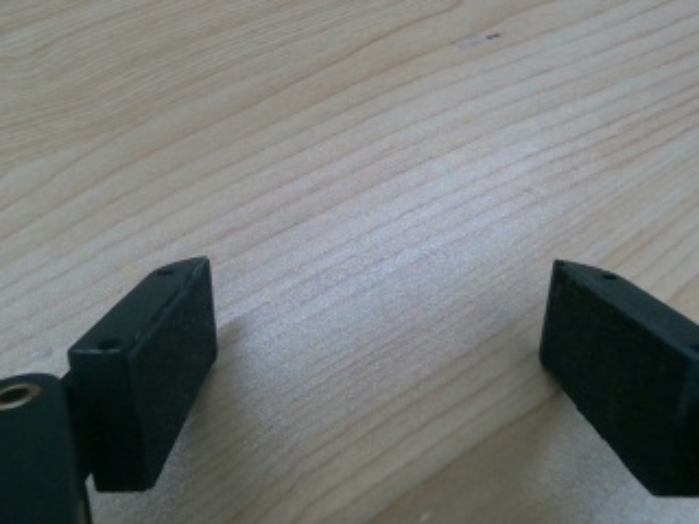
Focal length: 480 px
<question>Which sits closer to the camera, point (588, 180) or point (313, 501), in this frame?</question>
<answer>Point (313, 501), I think.</answer>
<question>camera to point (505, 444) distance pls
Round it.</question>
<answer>10 cm or so.</answer>
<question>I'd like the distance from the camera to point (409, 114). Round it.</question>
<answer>Somewhere near 13 cm.</answer>
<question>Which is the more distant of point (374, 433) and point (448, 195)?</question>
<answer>That's point (448, 195).</answer>
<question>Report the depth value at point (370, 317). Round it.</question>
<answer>11 cm from the camera.</answer>
